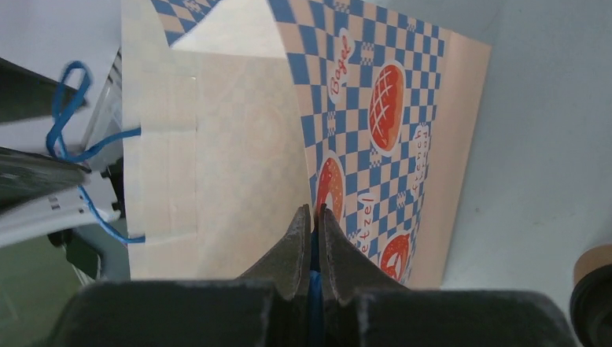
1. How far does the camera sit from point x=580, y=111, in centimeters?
30.6 centimeters
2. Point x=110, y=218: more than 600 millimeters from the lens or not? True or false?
false
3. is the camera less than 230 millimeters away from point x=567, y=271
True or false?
false
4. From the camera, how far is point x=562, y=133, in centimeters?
31.5 centimeters
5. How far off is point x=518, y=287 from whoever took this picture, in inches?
14.0 inches
